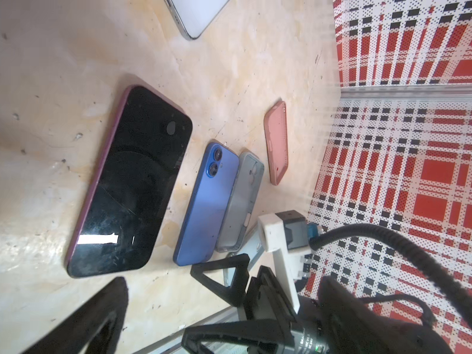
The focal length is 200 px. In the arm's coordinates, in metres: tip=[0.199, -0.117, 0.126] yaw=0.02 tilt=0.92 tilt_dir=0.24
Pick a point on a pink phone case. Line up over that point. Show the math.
Pink phone case: at (274, 119)
Going straight down, the gripper lands at: (111, 218)
Gap right in the image ≈ 0.301 m
Gap up in the image ≈ 0.062 m
Image right, in the arm's axes = (cos(yaw), sin(yaw)) = (cos(0.02), sin(0.02)) = (1.000, 0.020)
Image up, in the arm's axes = (-sin(yaw), cos(yaw)) = (-0.020, 1.000)
Move = gap right × image right + gap up × image up = 0.301 × (1.000, 0.020) + 0.062 × (-0.020, 1.000) = (0.300, 0.068) m
Target = tip + move = (0.199, -0.117) + (0.300, 0.068) = (0.499, -0.049) m
Distance to move = √(0.300² + 0.068²) = 0.308 m
Lined up already (within 0.02 m)? 0.308 ≥ 0.02, so no
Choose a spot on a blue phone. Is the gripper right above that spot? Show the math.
Blue phone: at (219, 164)
Going straight down, the gripper lands at: (111, 218)
Gap right in the image ≈ 0.137 m
Gap up in the image ≈ 0.015 m
Image right, in the arm's axes = (cos(yaw), sin(yaw)) = (cos(0.02), sin(0.02)) = (1.000, 0.020)
Image up, in the arm's axes = (-sin(yaw), cos(yaw)) = (-0.020, 1.000)
Move = gap right × image right + gap up × image up = 0.137 × (1.000, 0.020) + 0.015 × (-0.020, 1.000) = (0.137, 0.018) m
Target = tip + move = (0.199, -0.117) + (0.137, 0.018) = (0.336, -0.099) m
Distance to move = √(0.137² + 0.018²) = 0.138 m
Lined up (within 0.02 m)? 0.138 ≥ 0.02, so no
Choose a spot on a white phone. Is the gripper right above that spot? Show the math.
White phone: at (193, 14)
Going straight down, the gripper lands at: (111, 218)
Gap right in the image ≈ 0.101 m
Gap up in the image ≈ 0.159 m
Image right, in the arm's axes = (cos(yaw), sin(yaw)) = (cos(0.02), sin(0.02)) = (1.000, 0.020)
Image up, in the arm's axes = (-sin(yaw), cos(yaw)) = (-0.020, 1.000)
Move = gap right × image right + gap up × image up = 0.101 × (1.000, 0.020) + 0.159 × (-0.020, 1.000) = (0.098, 0.161) m
Target = tip + move = (0.199, -0.117) + (0.098, 0.161) = (0.297, 0.044) m
Distance to move = √(0.098² + 0.161²) = 0.188 m
Lined up (within 0.02 m)? 0.188 ≥ 0.02, so no
